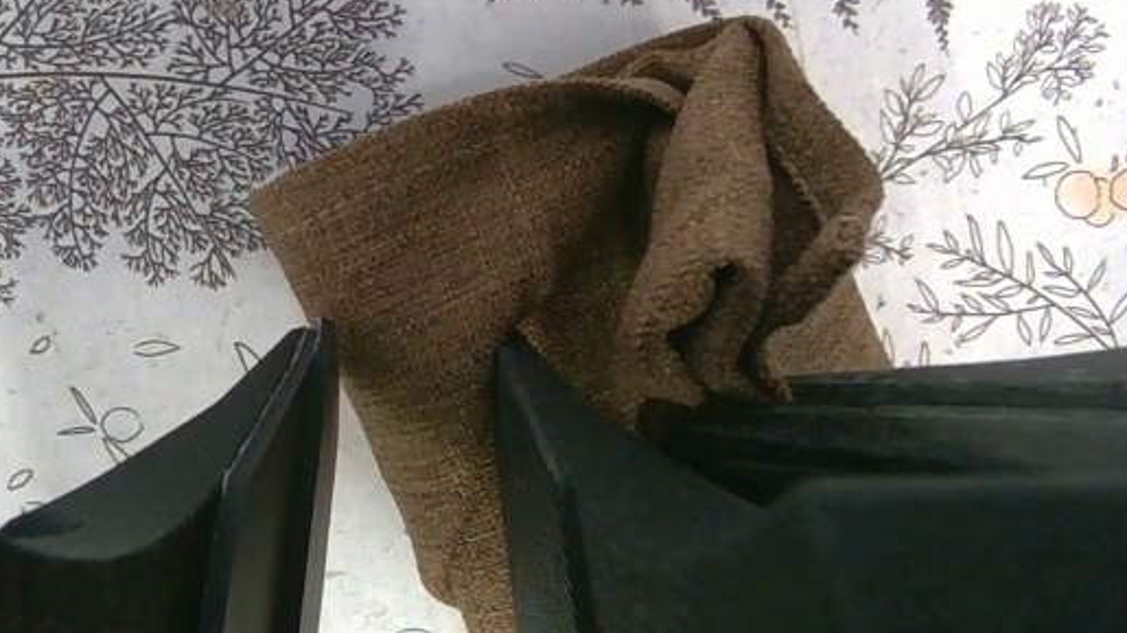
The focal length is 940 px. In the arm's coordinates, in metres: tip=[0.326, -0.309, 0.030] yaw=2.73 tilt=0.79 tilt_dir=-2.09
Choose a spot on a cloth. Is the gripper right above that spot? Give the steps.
Cloth: at (620, 211)
Where the gripper would land: (415, 340)
Offset right in the picture ≈ 0.032 m
Offset up in the picture ≈ 0.021 m
Picture right, in the arm's axes = (cos(yaw), sin(yaw)) = (cos(2.73), sin(2.73)) = (-0.916, 0.400)
Picture up, in the arm's axes = (-sin(yaw), cos(yaw)) = (-0.400, -0.916)
Move = offset right × picture right + offset up × picture up = 0.032 × (-0.916, 0.400) + 0.021 × (-0.400, -0.916) = (-0.038, -0.006) m
Target = tip + move = (0.326, -0.309) + (-0.038, -0.006) = (0.288, -0.315) m
Length of the move = √((-0.038)² + (-0.006)²) = 0.038 m
Lined up (within 0.02 m)? 0.038 ≥ 0.02, so no
